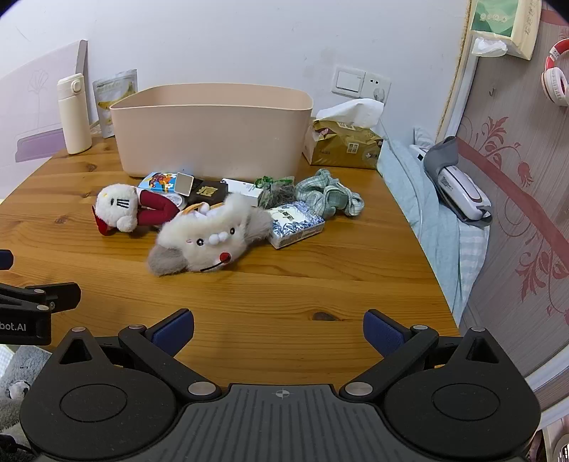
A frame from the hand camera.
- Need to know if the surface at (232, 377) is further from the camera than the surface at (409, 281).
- No
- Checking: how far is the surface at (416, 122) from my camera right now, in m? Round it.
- 0.70 metres
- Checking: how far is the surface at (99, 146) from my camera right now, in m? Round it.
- 0.45 metres
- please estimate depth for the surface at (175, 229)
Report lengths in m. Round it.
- 0.22 metres
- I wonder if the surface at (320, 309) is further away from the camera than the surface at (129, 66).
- No
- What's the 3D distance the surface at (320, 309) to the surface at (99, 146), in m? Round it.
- 0.56 metres
